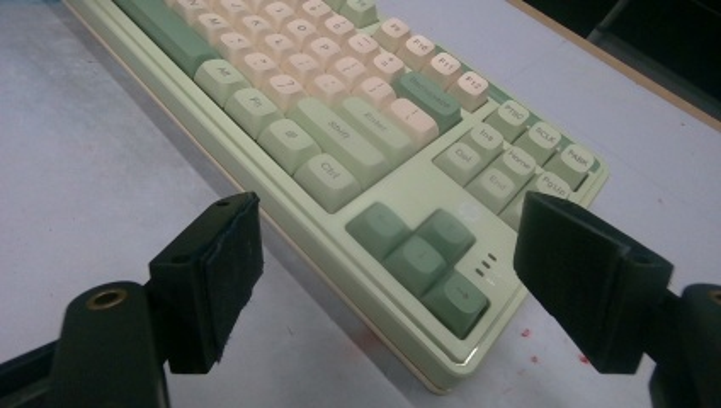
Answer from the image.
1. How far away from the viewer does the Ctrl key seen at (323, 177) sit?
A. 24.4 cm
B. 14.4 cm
B. 14.4 cm
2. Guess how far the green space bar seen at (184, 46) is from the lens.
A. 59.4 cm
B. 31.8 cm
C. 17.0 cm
C. 17.0 cm
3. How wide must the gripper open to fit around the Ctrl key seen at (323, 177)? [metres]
0.022 m
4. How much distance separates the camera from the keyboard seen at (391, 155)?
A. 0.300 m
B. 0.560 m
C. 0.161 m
C. 0.161 m
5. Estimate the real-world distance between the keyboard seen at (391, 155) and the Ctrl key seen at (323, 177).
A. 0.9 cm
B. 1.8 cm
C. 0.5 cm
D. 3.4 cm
D. 3.4 cm
